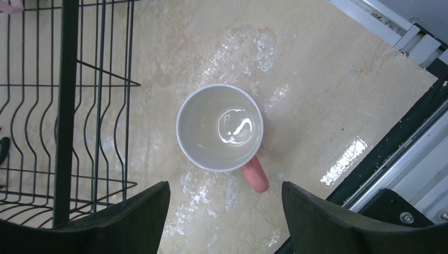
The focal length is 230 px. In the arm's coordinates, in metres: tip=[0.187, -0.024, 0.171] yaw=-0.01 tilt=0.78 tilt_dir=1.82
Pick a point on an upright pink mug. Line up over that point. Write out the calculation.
Upright pink mug: pixel (220, 127)
Where the gripper would land: (243, 169)
Gap right in the image: about -0.046 m
Gap up in the image: about 0.042 m
Image right, in the arm's axes = (cos(yaw), sin(yaw)) = (cos(-0.01), sin(-0.01)) = (1.000, -0.010)
Image up, in the arm's axes = (-sin(yaw), cos(yaw)) = (0.010, 1.000)
Move = gap right * image right + gap up * image up = -0.046 * (1.000, -0.010) + 0.042 * (0.010, 1.000) = (-0.046, 0.042) m
Goal = tip + move = (0.187, -0.024) + (-0.046, 0.042) = (0.141, 0.018) m
Distance to move = sqrt((-0.046)^2 + 0.042^2) = 0.062 m
Lined up before the move (within 0.02 m)? 0.062 >= 0.02, so no
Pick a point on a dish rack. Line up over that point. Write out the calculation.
Dish rack: pixel (63, 106)
Where the gripper would land: (243, 169)
Gap right in the image: about -0.135 m
Gap up in the image: about 0.056 m
Image right, in the arm's axes = (cos(yaw), sin(yaw)) = (cos(-0.01), sin(-0.01)) = (1.000, -0.010)
Image up, in the arm's axes = (-sin(yaw), cos(yaw)) = (0.010, 1.000)
Move = gap right * image right + gap up * image up = -0.135 * (1.000, -0.010) + 0.056 * (0.010, 1.000) = (-0.134, 0.057) m
Goal = tip + move = (0.187, -0.024) + (-0.134, 0.057) = (0.053, 0.033) m
Distance to move = sqrt((-0.134)^2 + 0.057^2) = 0.146 m
Lined up before the move (within 0.02 m)? 0.146 >= 0.02, so no
